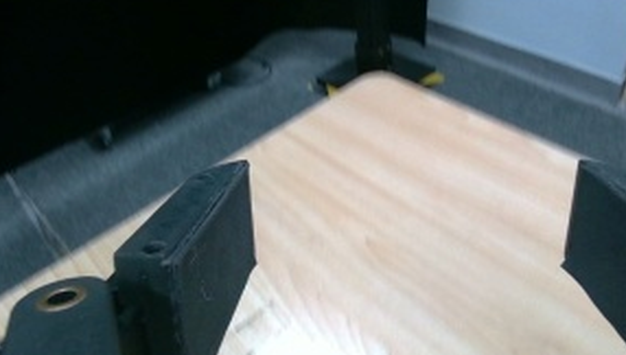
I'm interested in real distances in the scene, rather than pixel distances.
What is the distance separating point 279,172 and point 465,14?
4.844 ft

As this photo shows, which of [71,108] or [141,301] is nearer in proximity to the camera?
[141,301]

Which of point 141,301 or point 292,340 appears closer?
point 141,301

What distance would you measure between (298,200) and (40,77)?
1.215 meters

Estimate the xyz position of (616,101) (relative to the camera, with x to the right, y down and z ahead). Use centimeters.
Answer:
(95.0, -23.6, 137.6)

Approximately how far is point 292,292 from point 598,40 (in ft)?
4.634

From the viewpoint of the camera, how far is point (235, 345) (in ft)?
1.020

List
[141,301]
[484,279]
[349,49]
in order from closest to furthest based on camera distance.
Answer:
[141,301] → [484,279] → [349,49]

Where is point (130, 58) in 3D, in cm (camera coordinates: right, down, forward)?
(-53.5, -35.4, 146.4)

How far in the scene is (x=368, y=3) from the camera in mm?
1430

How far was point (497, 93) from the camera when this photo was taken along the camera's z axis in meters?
1.514

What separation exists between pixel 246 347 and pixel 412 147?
8.62 inches

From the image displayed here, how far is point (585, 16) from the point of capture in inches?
51.79

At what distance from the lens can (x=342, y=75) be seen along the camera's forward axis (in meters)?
1.658

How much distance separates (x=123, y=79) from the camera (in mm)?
1488

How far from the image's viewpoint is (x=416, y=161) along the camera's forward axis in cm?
41.0

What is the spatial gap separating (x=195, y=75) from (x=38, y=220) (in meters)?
0.634

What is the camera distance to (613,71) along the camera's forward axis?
1340 mm

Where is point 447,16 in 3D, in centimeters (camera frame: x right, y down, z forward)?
(50.8, -60.7, 172.3)

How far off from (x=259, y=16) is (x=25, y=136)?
800 mm

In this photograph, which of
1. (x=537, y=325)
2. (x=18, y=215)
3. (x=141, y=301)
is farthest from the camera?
(x=18, y=215)

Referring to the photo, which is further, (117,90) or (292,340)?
(117,90)

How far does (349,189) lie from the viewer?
15.63 inches
